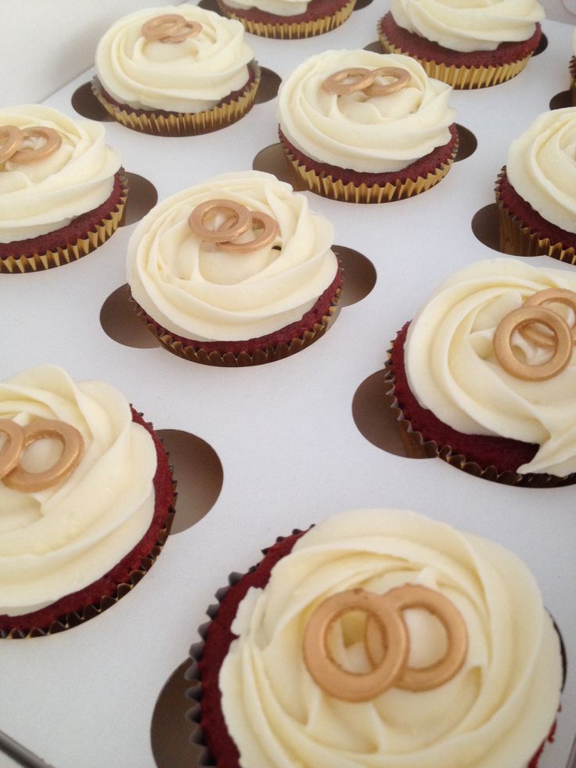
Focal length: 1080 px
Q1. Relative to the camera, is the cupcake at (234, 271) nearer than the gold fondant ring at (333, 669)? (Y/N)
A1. N

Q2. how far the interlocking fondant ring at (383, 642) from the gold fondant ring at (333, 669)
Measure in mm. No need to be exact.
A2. 12

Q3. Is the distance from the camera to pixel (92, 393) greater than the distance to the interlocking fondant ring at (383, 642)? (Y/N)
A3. Y

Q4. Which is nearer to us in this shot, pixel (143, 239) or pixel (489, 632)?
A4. pixel (489, 632)

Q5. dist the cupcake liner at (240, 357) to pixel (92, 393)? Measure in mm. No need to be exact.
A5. 50

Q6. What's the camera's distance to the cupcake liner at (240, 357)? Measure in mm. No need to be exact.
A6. 327

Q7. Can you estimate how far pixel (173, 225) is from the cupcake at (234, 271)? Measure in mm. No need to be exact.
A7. 28

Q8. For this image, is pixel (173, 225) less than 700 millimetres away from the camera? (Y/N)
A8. Y

